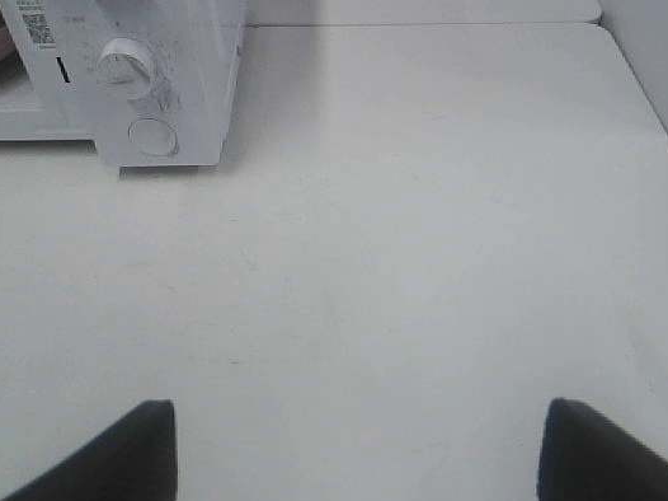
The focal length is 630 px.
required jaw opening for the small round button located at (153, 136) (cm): 3.4
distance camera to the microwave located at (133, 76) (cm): 42.9
